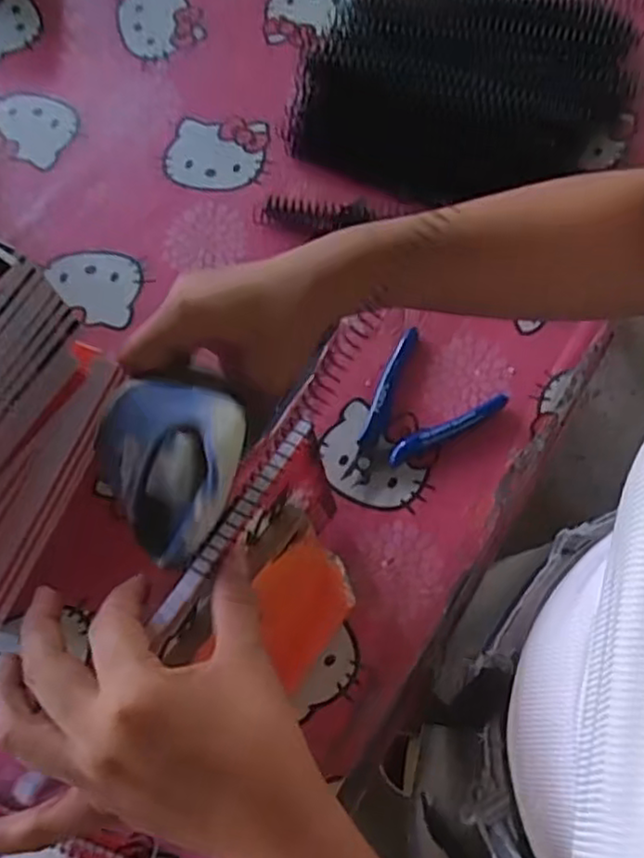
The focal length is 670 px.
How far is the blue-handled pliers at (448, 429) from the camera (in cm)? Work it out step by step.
Edge pixels: (350, 471), (506, 395)
True span parallel to the image plane ≈ 12.1 cm
Apparent span = √((506 − 350)² + (471 − 395)²) = 174 px
Distance = focal length × true span / apparent span = 670 × 12.1 / 174 = 46.6 cm
